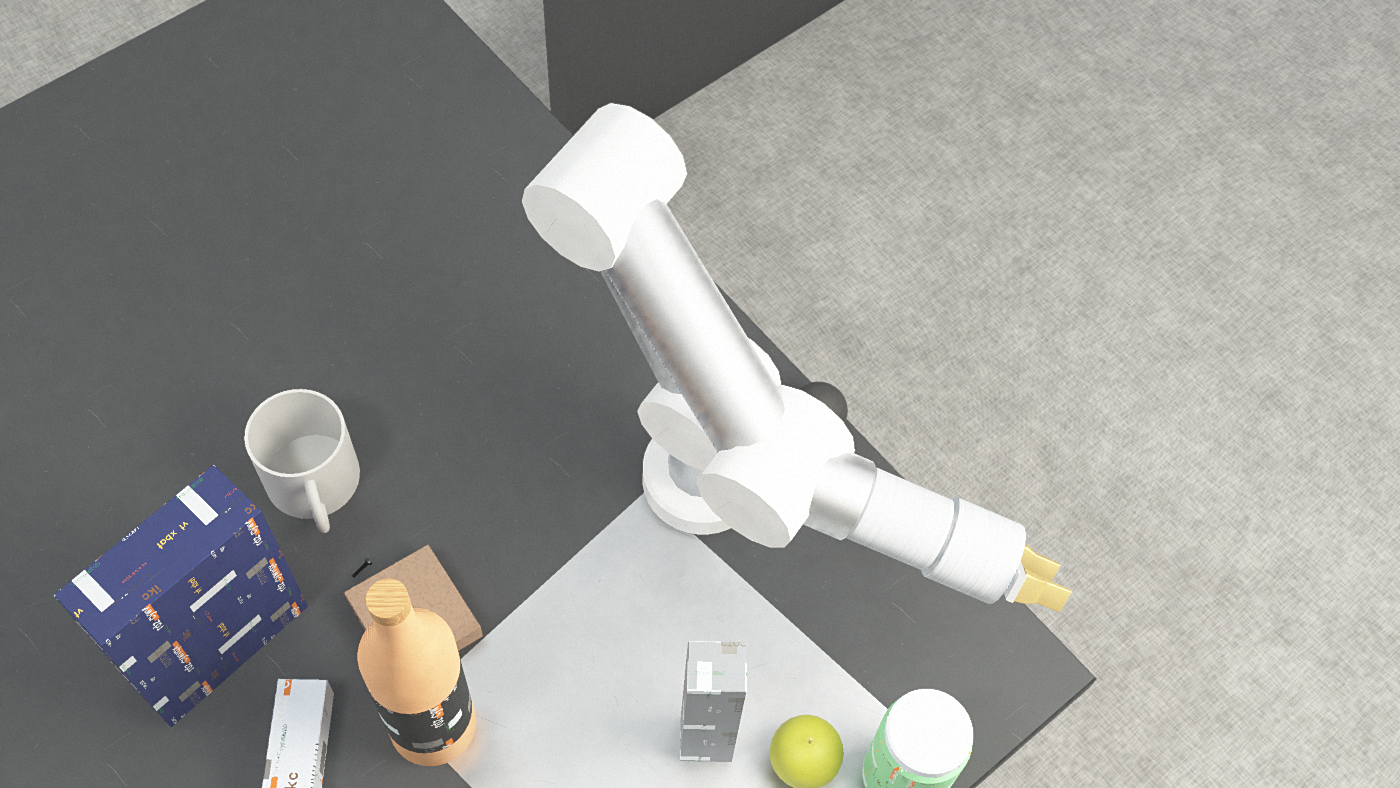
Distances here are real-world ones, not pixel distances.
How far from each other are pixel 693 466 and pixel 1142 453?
1152 millimetres

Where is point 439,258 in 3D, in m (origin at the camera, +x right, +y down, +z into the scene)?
(-0.269, -0.140, 1.629)

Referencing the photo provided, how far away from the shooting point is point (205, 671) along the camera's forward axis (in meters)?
1.36

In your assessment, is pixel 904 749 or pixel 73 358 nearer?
pixel 904 749

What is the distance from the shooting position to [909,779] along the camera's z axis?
1.27 meters

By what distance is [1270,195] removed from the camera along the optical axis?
2.56 m

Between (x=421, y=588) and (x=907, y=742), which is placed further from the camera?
(x=421, y=588)

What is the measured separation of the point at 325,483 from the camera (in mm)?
1436

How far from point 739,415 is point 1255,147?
172.2cm

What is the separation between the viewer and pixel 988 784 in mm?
2077

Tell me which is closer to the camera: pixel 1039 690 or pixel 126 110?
pixel 1039 690

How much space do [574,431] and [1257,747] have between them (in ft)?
3.72

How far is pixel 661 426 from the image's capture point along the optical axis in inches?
53.32

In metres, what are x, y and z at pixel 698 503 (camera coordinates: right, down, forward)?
(-0.001, 0.102, 1.467)

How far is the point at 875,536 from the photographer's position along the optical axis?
3.998ft

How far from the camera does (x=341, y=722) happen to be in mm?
1390

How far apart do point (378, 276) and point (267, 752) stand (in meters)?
0.51

